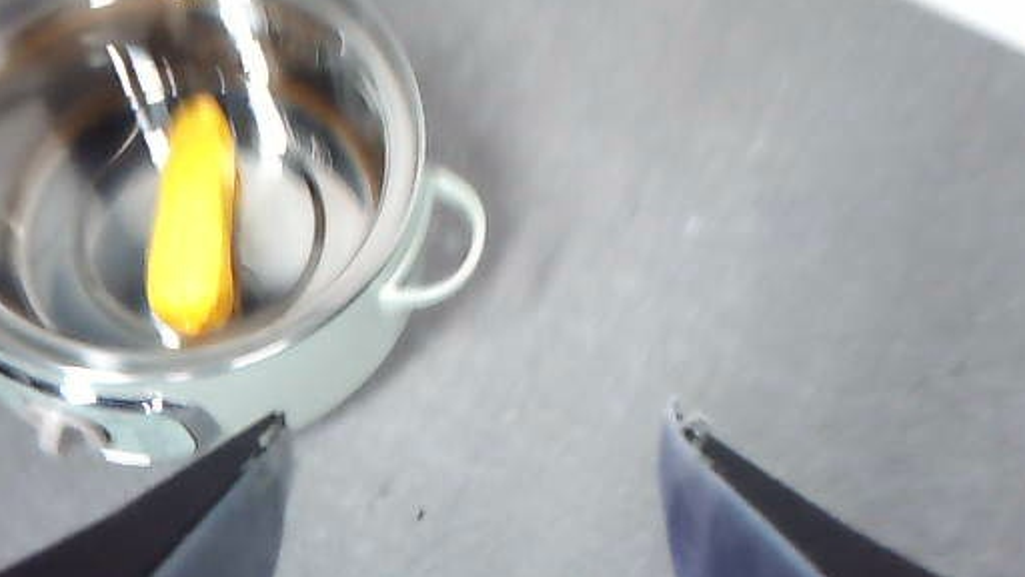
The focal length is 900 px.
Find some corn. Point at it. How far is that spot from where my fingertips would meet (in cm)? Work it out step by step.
Where the fingertips would meet: at (497, 478), depth ~ 12.3 cm
Corn: at (197, 217), depth ~ 46.5 cm
Ahead = object depth - fingertip depth = 46.5 - 12.3 = 34.2 cm
Right of the fingertips ~ -15.2 cm
Down from the fingertips ~ -5.2 cm
Total distance = sqrt(ahead**2 + right**2 + down**2) = sqrt(34.2**2 + (-15.2)**2 + (-5.2)**2) = 37.8 cm
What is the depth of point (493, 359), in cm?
53.6
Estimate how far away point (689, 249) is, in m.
0.58
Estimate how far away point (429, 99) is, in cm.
61.0
